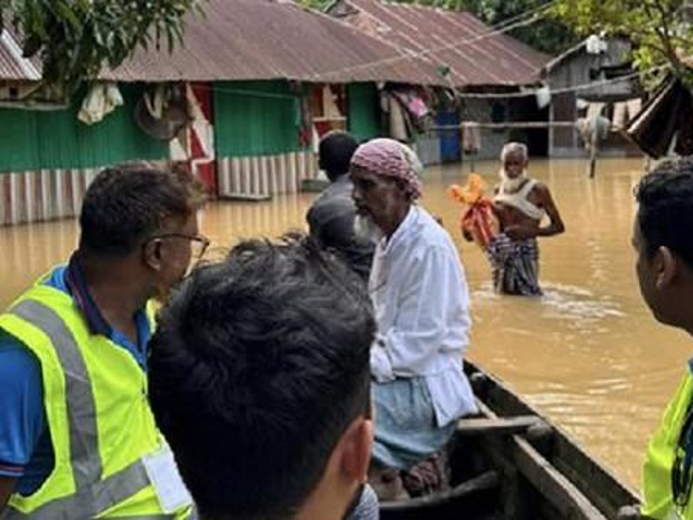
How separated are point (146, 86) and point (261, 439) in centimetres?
1854

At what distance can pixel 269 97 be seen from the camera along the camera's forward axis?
22.2 metres

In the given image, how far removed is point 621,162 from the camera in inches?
1170

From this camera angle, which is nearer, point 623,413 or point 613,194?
point 623,413

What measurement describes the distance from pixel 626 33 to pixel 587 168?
54.0 feet

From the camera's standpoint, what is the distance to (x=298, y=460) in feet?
3.96

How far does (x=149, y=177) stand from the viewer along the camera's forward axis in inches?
95.8

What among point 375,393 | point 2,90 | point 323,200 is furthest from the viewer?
point 2,90

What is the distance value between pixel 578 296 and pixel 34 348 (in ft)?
31.1

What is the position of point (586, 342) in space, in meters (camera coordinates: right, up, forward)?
(2.03, -0.70, 9.29)

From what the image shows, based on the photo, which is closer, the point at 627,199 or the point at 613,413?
the point at 613,413

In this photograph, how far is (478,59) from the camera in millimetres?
30170

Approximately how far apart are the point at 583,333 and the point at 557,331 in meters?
0.22

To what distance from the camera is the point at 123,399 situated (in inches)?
91.4

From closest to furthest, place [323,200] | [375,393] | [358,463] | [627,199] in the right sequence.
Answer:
[358,463]
[375,393]
[323,200]
[627,199]

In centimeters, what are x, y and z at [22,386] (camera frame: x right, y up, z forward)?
(-63, -25, 211)

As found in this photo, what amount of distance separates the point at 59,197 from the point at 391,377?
14.8m

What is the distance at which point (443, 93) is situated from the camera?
2730cm

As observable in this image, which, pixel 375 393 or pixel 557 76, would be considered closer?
pixel 375 393

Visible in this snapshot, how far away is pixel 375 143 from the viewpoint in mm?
4220

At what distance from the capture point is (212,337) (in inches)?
48.1

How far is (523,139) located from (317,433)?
111 feet

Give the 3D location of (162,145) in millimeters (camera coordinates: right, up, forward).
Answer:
(-3365, 2089, 19928)
